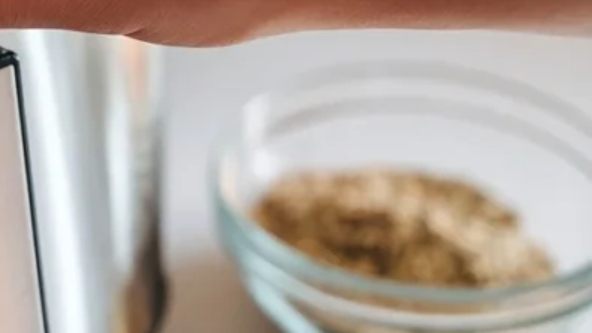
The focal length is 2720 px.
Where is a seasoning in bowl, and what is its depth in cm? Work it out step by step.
Location: (402, 229)
Endpoints: (253, 205), (552, 263)
Apparent span = sqrt((552 - 253)^2 + (263 - 205)^2) = 305 px
Physical span ≈ 9.8 cm
Depth = focal length * physical span / apparent span = 2720 * 9.8 / 305 = 87.4 cm
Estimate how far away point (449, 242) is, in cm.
86.0
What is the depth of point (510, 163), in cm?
96.3
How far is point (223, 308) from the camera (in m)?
0.868
